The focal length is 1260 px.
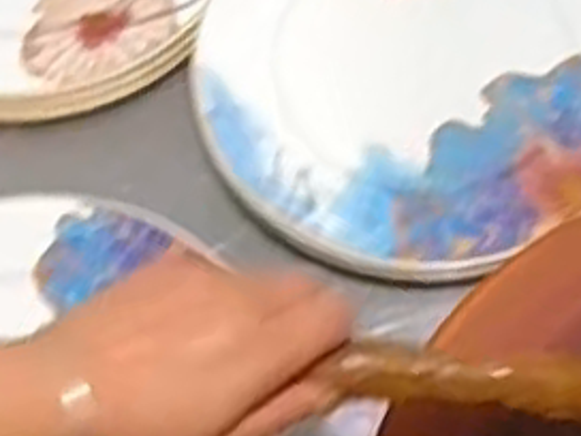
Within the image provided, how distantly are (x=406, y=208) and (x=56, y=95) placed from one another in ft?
0.69

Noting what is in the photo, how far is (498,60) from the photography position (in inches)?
27.95

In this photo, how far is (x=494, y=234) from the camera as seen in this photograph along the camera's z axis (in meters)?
0.66

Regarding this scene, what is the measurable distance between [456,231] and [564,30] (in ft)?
0.47

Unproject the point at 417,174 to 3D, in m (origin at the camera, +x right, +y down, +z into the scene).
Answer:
(0.069, -0.024, 0.687)

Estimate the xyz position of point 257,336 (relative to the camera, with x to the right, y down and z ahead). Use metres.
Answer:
(-0.012, 0.044, 0.474)

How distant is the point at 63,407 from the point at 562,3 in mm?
406

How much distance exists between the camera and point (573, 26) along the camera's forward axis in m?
0.71

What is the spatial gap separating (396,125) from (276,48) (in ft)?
0.27

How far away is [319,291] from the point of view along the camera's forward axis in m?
0.50

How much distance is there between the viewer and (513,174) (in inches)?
26.75

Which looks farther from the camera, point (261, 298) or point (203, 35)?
point (203, 35)

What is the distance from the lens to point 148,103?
750mm

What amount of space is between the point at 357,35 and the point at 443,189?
11.0cm

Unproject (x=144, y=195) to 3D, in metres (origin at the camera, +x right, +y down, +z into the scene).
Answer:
(-0.084, -0.013, 0.739)

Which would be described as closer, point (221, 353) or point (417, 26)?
point (221, 353)

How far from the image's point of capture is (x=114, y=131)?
755mm

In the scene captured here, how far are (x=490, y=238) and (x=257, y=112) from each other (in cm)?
14.8

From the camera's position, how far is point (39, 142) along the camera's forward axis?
2.506ft

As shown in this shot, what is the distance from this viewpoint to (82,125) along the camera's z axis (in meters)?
0.76
